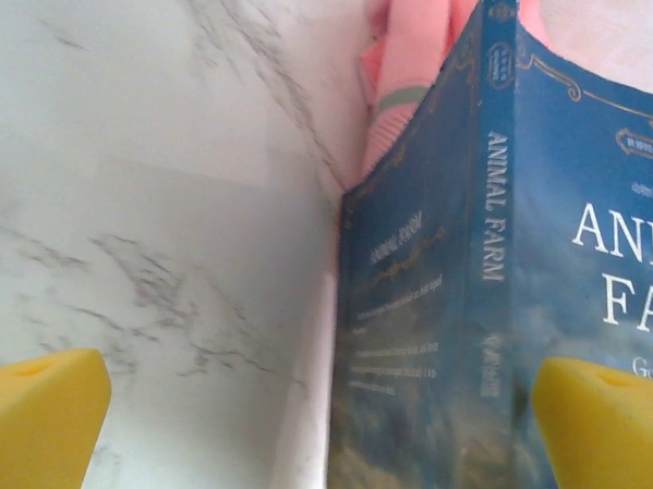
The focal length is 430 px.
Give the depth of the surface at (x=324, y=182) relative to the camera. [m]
0.236 meters
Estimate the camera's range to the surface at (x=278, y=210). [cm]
20.8 centimeters
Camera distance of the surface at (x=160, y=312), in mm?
158 millimeters
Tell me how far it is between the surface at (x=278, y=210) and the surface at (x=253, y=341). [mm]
63 millimeters
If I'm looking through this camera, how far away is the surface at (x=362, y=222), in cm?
19.4 centimeters
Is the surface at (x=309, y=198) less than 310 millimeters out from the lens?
yep
